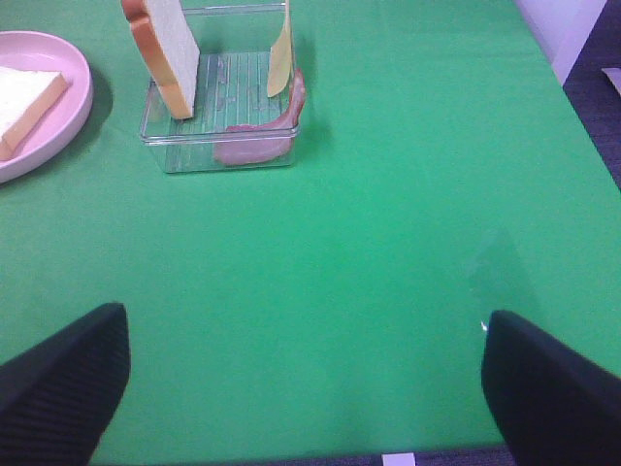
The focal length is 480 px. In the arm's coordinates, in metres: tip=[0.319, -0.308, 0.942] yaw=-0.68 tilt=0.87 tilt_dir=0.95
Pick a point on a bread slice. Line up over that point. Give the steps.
Bread slice: pixel (162, 34)
Going straight down, the gripper lands at: (326, 429)
Error right in the picture ≈ -0.133 m
Error up in the picture ≈ 0.306 m
Picture right, in the arm's axes = (cos(yaw), sin(yaw)) = (cos(-0.68), sin(-0.68)) = (0.778, -0.629)
Picture up, in the arm's axes = (-sin(yaw), cos(yaw)) = (0.629, 0.778)
Move = error right × picture right + error up × picture up = -0.133 × (0.778, -0.629) + 0.306 × (0.629, 0.778) = (0.089, 0.322) m
Target = tip + move = (0.319, -0.308) + (0.089, 0.322) = (0.408, 0.014) m
Distance to move = √(0.089² + 0.322²) = 0.334 m
Already lined up (within 0.02 m)? 0.334 ≥ 0.02, so no
